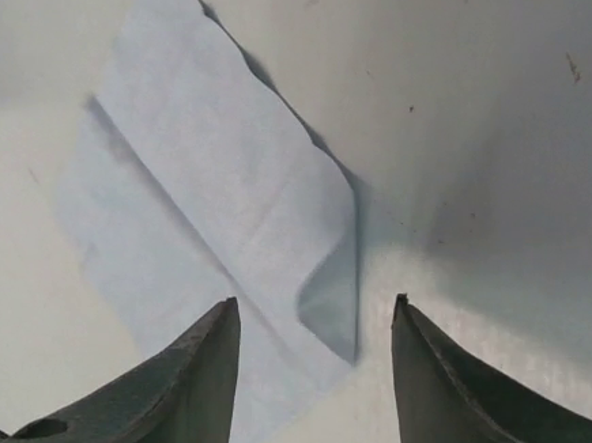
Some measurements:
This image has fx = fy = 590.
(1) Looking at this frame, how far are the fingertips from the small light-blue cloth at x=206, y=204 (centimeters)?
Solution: approximately 7.1 cm
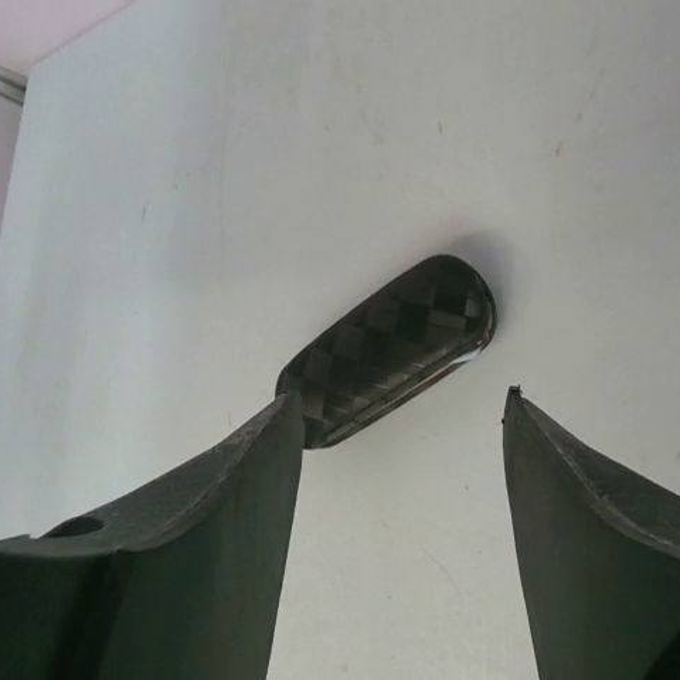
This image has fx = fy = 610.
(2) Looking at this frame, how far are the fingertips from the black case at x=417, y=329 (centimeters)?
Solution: approximately 19.4 cm
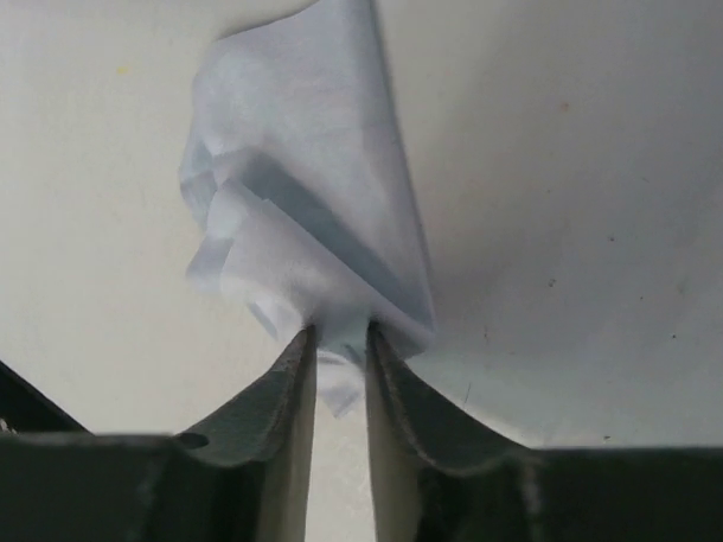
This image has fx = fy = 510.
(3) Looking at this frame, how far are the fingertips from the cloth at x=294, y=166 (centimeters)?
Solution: approximately 5.2 cm
